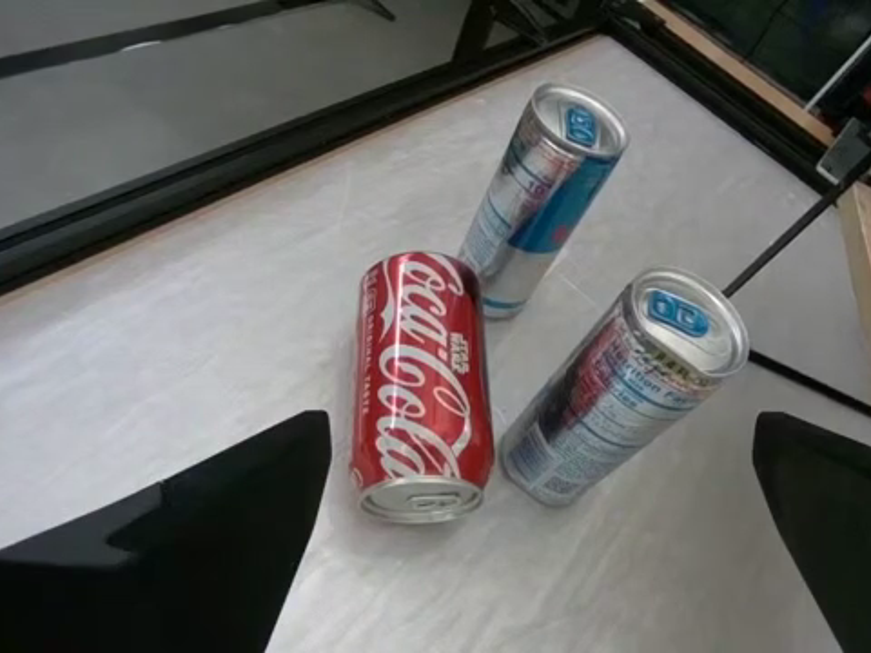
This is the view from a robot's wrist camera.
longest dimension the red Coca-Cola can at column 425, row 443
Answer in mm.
close to 126 mm
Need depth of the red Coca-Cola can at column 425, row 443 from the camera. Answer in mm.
The camera is 235 mm from the red Coca-Cola can at column 425, row 443.
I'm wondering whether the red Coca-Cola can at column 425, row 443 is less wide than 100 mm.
Yep
